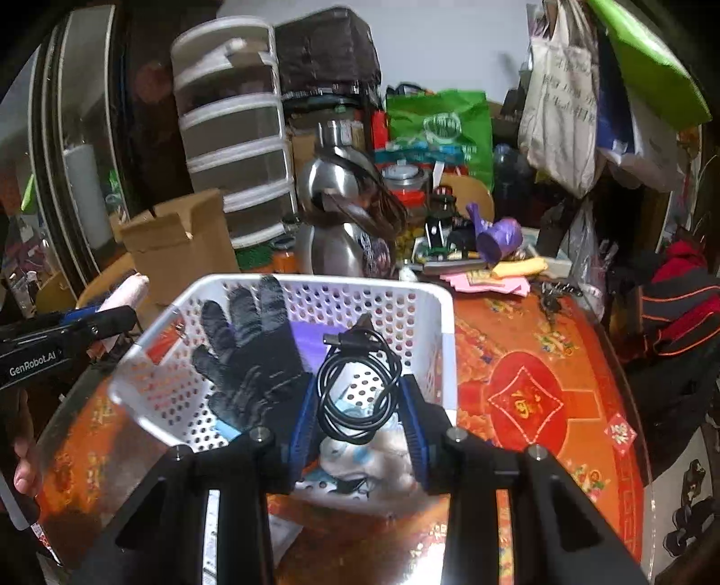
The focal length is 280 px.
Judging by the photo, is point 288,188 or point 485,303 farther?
point 288,188

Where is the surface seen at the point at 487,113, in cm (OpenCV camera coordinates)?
(47.4, -71.4, 74.4)

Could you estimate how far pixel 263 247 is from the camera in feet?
1.920

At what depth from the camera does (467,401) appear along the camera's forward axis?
294 millimetres

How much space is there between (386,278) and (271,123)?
0.400 meters

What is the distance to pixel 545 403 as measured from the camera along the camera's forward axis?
0.889ft

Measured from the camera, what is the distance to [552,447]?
22.4cm

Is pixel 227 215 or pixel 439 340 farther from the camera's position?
pixel 227 215

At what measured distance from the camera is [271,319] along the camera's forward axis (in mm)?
234

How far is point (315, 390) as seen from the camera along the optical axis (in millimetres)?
120

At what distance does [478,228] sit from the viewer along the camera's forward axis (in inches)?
19.64

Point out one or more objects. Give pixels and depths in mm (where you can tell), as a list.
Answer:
- coiled black cable [360, 382]
- black glove [252, 360]: 228 mm
- basket [446, 324]: 222 mm

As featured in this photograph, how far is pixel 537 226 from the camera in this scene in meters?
0.837

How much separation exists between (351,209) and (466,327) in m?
0.238

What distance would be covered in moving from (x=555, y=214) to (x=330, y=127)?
73.6 cm

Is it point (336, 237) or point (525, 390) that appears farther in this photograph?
point (336, 237)

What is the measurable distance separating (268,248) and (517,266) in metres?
0.521

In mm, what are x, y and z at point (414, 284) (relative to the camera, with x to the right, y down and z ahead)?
(57, -24, 276)
